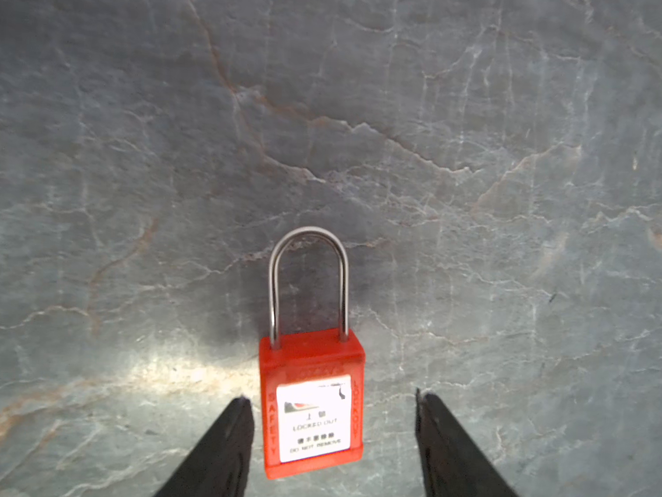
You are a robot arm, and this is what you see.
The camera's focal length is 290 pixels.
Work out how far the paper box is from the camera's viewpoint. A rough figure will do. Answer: This photo doesn't show any paper box.
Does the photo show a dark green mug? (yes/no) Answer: no
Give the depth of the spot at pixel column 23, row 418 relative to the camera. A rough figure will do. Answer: The camera is 105 mm from the spot at pixel column 23, row 418.
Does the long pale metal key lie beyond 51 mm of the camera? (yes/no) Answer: This photo doesn't show any long pale metal key.
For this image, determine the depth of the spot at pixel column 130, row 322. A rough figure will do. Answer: Close to 107 mm.
